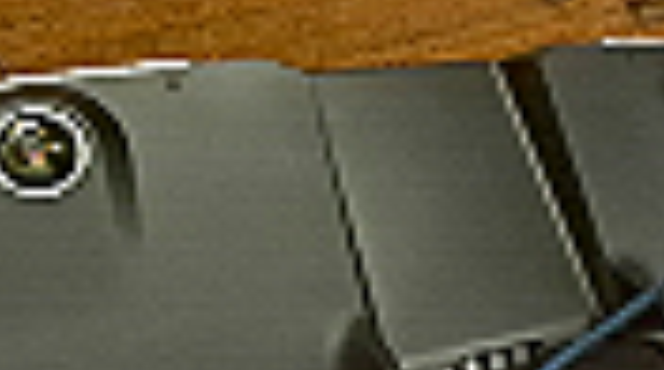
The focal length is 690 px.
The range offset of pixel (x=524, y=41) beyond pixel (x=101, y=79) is 0.291 meters.
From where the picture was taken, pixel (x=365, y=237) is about 0.482 meters away.
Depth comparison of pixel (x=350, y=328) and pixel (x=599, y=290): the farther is pixel (x=599, y=290).
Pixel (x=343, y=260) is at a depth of 0.436 meters.
